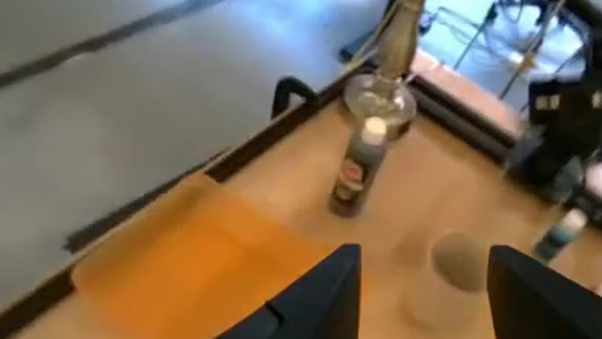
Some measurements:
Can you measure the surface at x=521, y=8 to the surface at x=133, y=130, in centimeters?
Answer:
246.8 cm.
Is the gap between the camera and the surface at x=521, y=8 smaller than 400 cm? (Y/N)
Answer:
Y.
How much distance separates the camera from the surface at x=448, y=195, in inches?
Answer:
29.8 in.
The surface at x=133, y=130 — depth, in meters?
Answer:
1.868 m.
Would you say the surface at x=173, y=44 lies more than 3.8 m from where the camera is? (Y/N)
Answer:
N.
